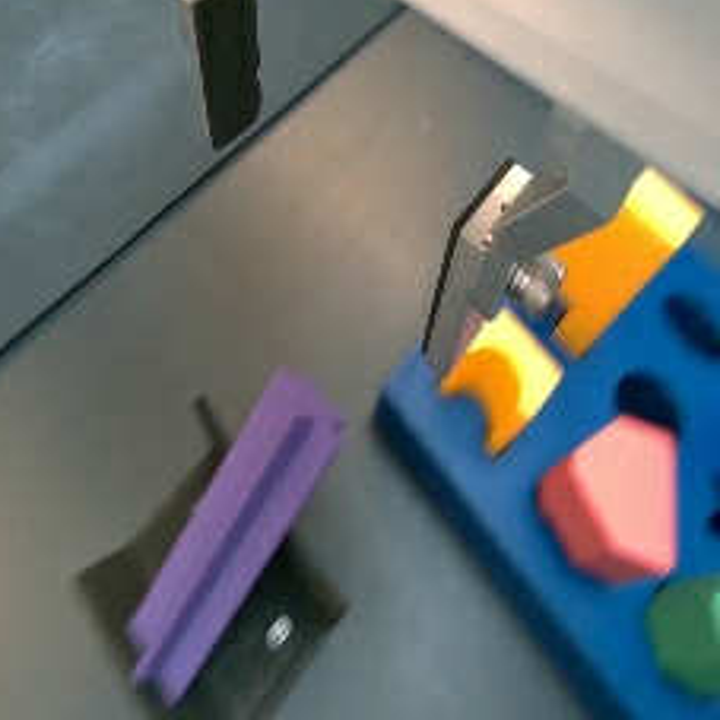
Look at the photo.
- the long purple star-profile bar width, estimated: 46 millimeters
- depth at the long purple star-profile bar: 235 millimeters
